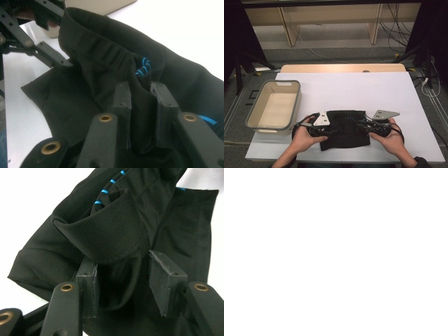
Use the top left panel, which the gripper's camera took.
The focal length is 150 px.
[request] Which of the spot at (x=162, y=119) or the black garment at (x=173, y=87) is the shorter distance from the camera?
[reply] spot at (x=162, y=119)
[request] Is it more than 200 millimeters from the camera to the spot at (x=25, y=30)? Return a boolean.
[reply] true
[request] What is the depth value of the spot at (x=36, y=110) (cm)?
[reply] 21.1
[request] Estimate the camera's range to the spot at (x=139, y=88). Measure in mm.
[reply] 93
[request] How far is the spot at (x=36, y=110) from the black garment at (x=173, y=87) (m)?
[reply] 0.176
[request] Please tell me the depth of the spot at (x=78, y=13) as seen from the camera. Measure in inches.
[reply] 6.4
